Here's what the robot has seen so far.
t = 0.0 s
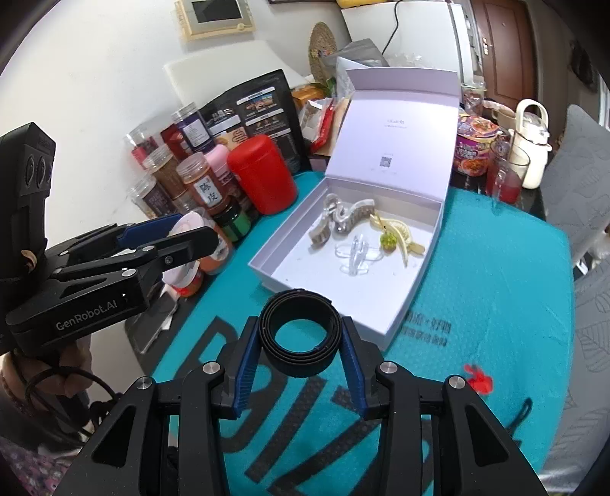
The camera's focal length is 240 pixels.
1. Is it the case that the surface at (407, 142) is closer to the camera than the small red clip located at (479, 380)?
Nope
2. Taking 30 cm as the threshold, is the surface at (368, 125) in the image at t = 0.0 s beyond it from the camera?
Yep
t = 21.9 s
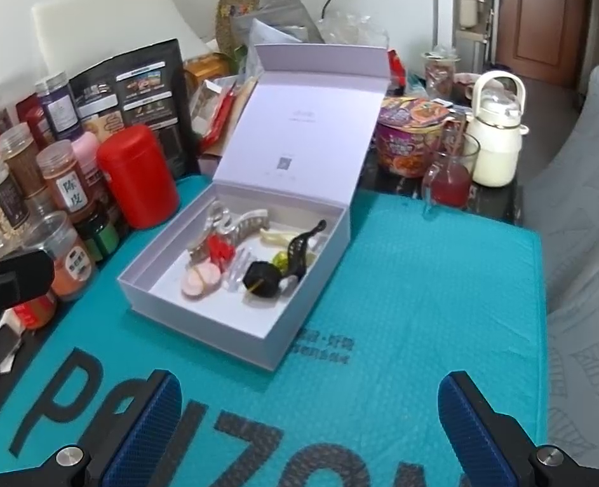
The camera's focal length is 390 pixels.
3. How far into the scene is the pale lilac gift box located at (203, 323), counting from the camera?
~40.7 cm
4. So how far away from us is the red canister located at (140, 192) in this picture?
~57.9 cm
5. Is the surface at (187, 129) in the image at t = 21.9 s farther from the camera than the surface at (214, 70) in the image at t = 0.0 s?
Yep
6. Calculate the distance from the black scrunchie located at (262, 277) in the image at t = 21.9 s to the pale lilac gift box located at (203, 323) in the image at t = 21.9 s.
~9.0 cm
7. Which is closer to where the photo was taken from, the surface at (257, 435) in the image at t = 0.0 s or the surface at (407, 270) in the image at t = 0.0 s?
The surface at (257, 435) in the image at t = 0.0 s
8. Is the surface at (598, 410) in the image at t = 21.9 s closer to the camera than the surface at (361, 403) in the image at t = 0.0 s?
Nope
